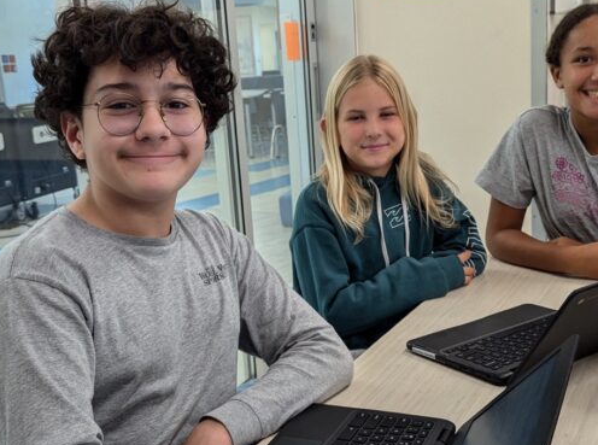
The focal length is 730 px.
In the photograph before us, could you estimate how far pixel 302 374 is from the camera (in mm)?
1093

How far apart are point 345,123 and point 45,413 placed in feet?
3.69

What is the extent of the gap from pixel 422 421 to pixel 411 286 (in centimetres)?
60

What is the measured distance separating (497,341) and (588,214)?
67 centimetres

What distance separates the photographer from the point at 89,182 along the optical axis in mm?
1057

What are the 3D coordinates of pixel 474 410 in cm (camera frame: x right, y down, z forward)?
(25, 27, 103)

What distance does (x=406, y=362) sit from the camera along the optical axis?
1219mm

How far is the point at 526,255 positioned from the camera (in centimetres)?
173

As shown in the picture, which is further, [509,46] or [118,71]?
[509,46]

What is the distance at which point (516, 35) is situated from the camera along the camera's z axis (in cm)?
271

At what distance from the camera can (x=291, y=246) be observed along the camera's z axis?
1.71m

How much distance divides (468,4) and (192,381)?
2.15m

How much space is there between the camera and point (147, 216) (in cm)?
107

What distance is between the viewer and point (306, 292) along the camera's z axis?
5.47 ft

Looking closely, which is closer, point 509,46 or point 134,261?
point 134,261

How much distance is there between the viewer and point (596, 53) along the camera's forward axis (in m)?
1.73

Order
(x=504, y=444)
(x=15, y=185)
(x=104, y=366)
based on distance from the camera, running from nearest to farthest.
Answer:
(x=504, y=444) → (x=104, y=366) → (x=15, y=185)

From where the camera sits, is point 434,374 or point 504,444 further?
point 434,374

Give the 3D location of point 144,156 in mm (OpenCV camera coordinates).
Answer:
(-214, -91, 1017)

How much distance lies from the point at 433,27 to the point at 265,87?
0.73m

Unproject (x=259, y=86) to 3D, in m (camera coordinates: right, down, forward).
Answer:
(-0.16, -0.56, 3.03)

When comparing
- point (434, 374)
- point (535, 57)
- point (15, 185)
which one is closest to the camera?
point (434, 374)

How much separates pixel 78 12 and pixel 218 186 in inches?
64.7
